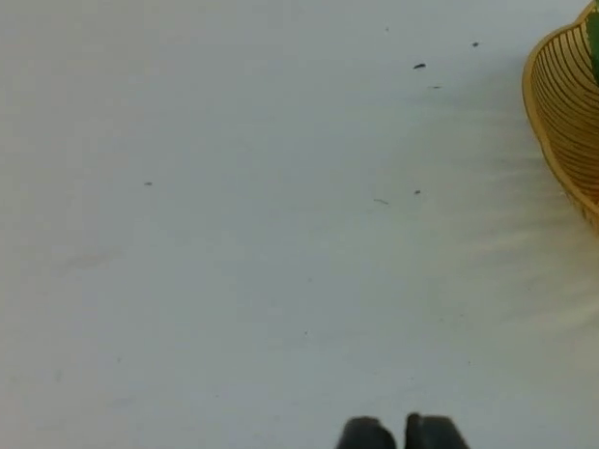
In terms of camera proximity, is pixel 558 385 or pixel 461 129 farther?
pixel 461 129

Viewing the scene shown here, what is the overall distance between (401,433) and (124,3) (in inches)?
17.02

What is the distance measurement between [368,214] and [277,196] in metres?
0.04

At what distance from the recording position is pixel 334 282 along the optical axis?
1.025 feet

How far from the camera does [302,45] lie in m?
0.45

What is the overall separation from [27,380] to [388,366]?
0.380ft

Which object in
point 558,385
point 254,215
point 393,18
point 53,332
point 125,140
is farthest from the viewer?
point 393,18

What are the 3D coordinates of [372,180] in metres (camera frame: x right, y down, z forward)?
(0.030, -0.018, 0.358)

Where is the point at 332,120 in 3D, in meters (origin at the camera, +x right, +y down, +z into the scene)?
(0.015, -0.047, 0.396)

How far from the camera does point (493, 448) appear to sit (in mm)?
252

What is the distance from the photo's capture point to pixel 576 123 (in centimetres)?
35.7

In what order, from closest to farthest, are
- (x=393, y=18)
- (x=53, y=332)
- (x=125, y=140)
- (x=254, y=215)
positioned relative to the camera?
(x=53, y=332) < (x=254, y=215) < (x=125, y=140) < (x=393, y=18)

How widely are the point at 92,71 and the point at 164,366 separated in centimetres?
20.3

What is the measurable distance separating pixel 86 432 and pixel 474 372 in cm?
12.1

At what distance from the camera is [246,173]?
36.7 cm

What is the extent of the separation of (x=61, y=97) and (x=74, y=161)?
56 millimetres

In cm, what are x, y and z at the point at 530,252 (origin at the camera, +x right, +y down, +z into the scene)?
(8.6, 1.0, 31.8)

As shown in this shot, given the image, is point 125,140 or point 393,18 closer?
point 125,140

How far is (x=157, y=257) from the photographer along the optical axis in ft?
1.08

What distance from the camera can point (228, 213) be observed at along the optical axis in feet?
1.14

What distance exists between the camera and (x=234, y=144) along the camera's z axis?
15.19 inches

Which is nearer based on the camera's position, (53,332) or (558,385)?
(558,385)

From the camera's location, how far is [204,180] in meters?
0.37
